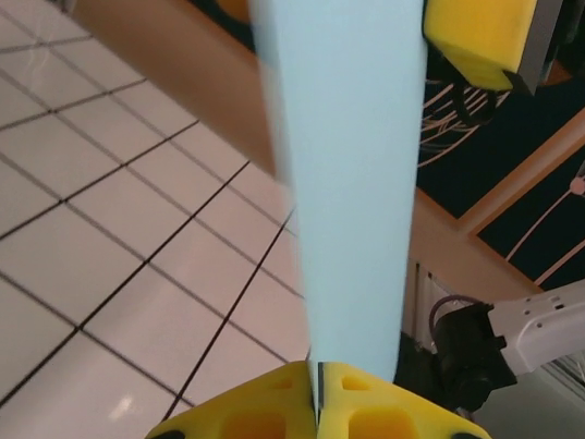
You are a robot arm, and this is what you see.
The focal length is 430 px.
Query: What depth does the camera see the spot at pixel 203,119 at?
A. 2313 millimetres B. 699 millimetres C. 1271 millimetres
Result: B
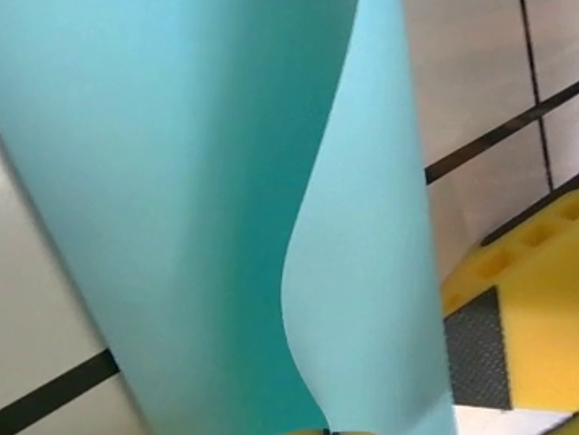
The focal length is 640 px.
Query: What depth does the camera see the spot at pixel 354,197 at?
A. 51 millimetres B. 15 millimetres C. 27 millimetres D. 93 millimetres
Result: D
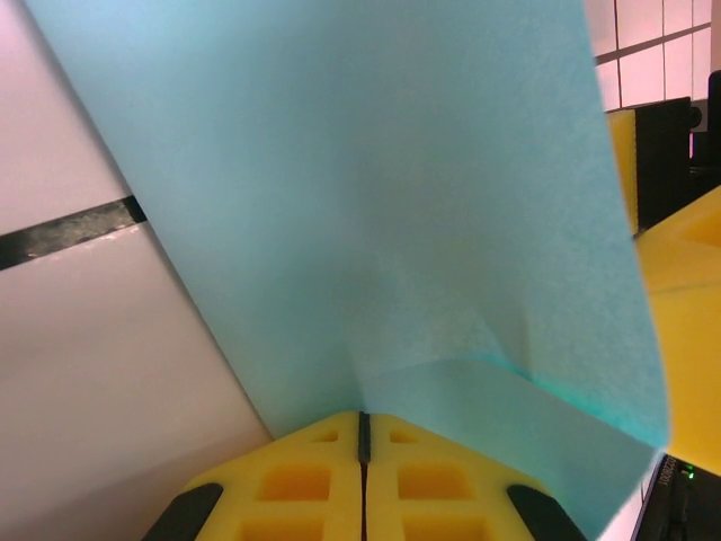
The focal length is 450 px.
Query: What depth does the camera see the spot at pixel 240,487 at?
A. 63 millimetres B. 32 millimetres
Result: A
